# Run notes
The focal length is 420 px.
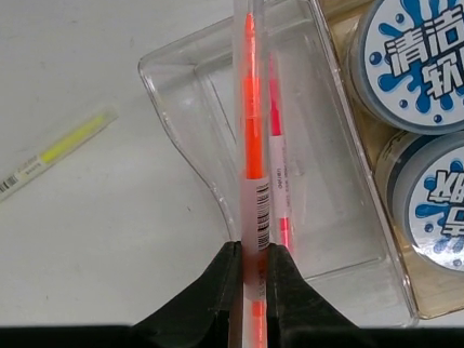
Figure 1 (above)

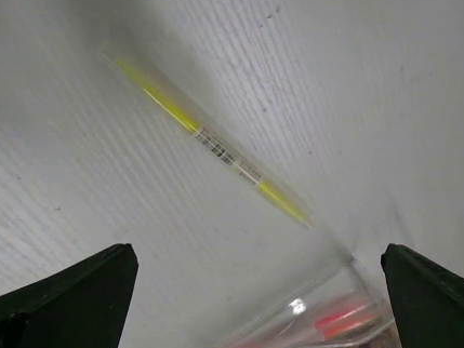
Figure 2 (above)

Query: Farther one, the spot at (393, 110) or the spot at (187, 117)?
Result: spot at (393, 110)
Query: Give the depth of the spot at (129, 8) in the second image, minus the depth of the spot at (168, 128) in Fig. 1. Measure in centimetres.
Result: -7.8
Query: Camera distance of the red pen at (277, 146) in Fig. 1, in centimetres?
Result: 24.6
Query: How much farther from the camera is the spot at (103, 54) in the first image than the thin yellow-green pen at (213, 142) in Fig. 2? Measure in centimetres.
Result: 3.7
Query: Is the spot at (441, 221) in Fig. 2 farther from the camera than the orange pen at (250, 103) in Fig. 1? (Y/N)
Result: Y
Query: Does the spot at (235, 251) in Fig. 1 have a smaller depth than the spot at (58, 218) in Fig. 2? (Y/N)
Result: Y
